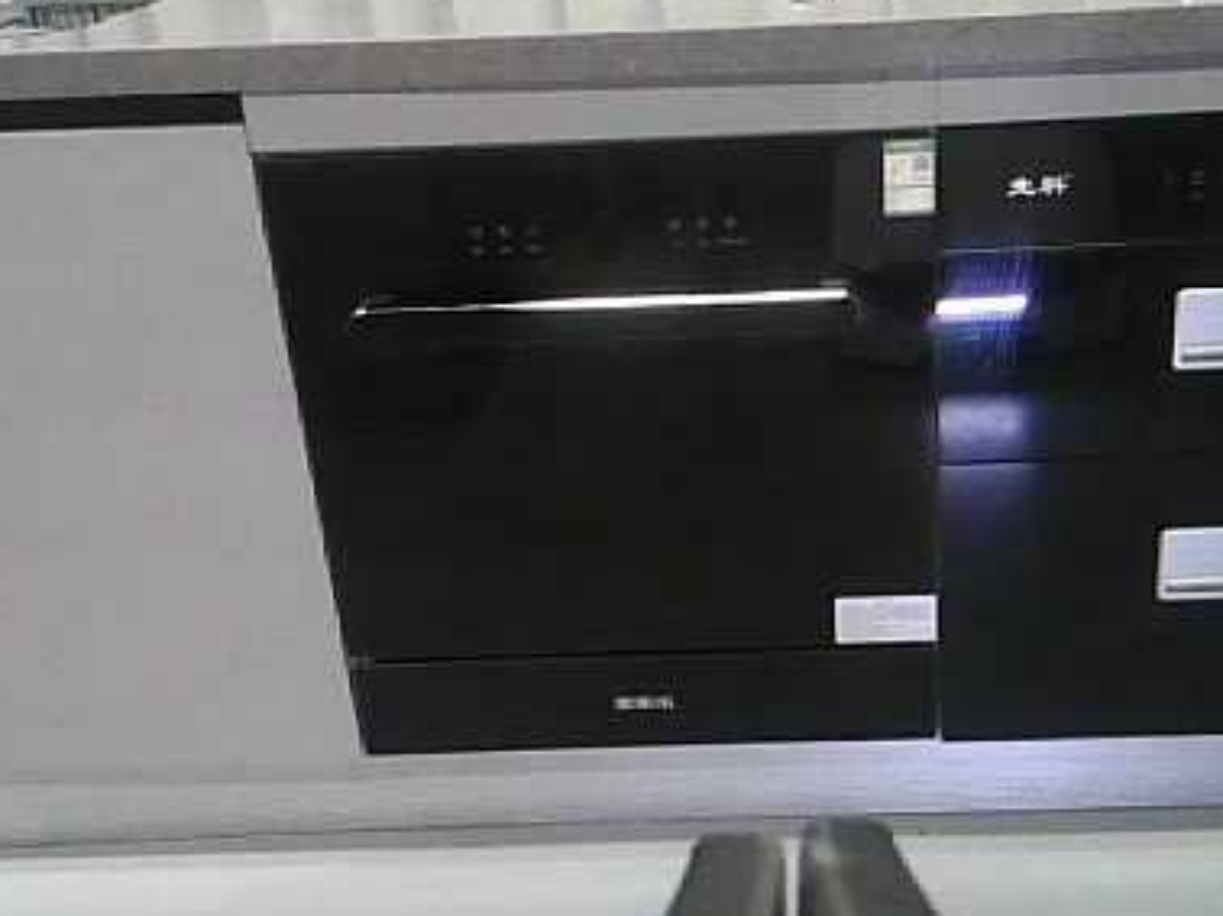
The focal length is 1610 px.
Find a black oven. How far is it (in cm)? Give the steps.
Position in the image: (616, 380)
Opposite edges: (312, 456), (933, 433)
Size in the image = √((933 − 312)² + (456 − 433)²) = 621 px
Actual size ≈ 56.7 cm
Depth = focal length × actual size ÷ size in the image = 1610 × 56.7 ÷ 621 = 147.0 cm
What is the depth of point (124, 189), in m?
1.37
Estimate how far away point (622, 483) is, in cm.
148.7
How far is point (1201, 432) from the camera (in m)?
1.46
